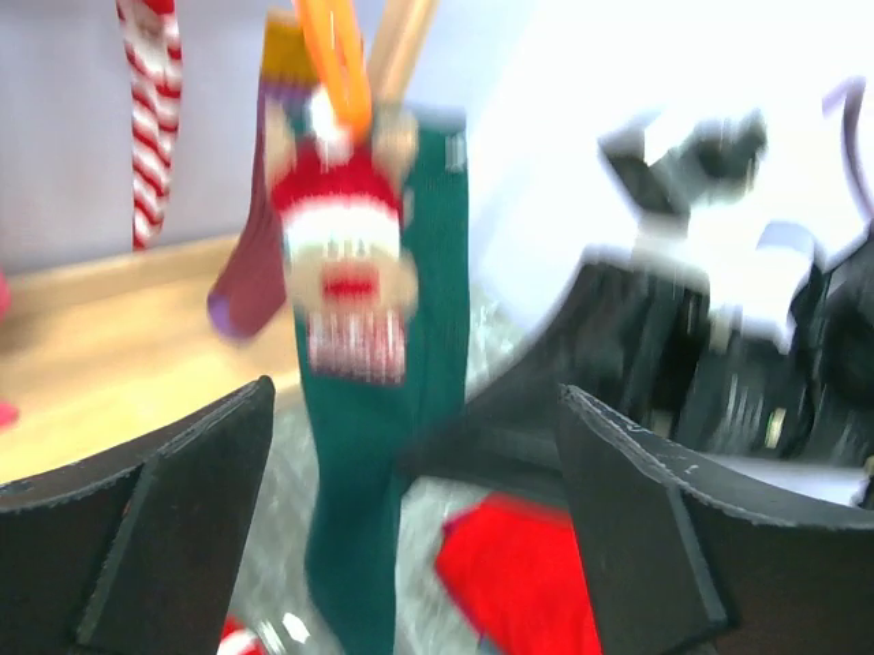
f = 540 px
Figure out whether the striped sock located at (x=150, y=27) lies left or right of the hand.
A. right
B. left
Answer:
B
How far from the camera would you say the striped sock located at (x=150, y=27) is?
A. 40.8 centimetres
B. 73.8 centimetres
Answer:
A
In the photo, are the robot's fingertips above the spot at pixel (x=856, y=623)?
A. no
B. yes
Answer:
B
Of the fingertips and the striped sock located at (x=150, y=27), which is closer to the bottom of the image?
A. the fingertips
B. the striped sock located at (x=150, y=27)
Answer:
A
